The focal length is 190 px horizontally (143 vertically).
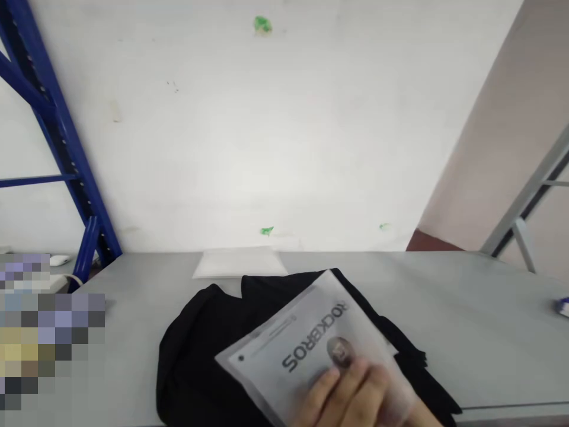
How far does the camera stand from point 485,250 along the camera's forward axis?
2.341 feet

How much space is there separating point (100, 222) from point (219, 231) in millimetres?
303

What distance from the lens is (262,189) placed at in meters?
0.498

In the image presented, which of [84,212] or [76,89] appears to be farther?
[84,212]

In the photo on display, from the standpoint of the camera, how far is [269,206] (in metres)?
0.522

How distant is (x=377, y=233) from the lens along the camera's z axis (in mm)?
612

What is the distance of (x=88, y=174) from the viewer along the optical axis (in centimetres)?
37.4

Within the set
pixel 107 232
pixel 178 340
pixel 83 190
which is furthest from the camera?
pixel 107 232

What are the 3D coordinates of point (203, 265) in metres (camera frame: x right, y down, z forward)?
(-0.200, 0.169, 0.443)

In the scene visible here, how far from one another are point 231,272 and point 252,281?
66mm

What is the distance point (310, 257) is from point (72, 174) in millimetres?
643

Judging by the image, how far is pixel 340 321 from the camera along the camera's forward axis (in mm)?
229

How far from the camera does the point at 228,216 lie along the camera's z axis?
51.4cm

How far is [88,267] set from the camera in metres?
0.397

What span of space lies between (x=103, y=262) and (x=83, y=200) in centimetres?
24.9

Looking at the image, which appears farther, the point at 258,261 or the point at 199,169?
the point at 258,261

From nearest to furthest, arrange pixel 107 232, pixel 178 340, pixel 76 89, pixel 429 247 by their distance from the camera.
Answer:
pixel 178 340
pixel 76 89
pixel 107 232
pixel 429 247

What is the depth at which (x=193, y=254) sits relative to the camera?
0.520 m

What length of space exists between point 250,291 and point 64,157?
1.758 ft

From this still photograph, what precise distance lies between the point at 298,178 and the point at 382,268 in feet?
1.351

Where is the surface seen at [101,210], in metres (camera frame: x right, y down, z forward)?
(-0.464, -0.010, 0.419)

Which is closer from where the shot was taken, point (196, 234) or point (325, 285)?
point (325, 285)

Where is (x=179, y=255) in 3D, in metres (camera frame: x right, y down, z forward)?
(-0.308, 0.164, 0.516)
